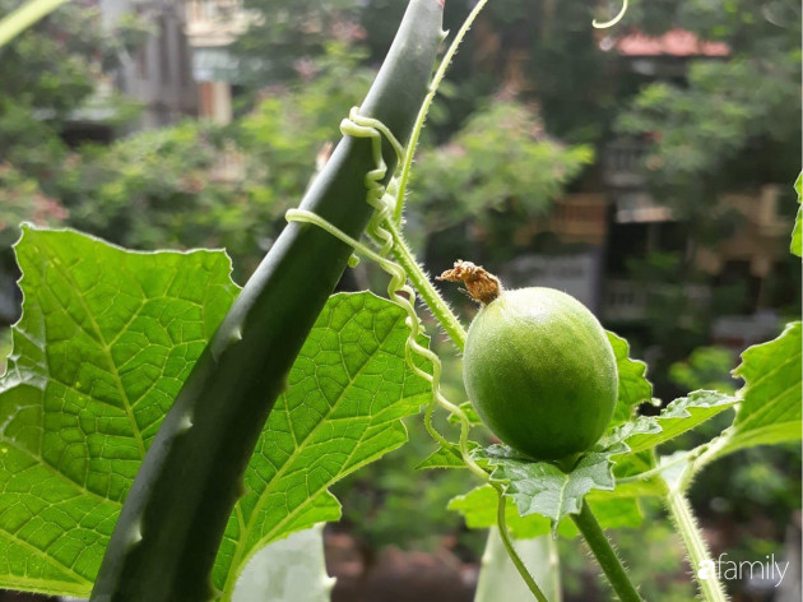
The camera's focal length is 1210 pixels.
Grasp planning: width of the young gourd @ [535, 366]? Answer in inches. 1.4
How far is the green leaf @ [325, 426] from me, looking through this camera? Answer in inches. 12.6
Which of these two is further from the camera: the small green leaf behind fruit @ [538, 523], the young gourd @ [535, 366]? small green leaf behind fruit
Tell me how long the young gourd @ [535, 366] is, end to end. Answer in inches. 2.1
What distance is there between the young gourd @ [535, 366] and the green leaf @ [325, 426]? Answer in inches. 2.5
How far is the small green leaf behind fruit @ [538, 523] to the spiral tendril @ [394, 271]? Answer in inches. 5.2
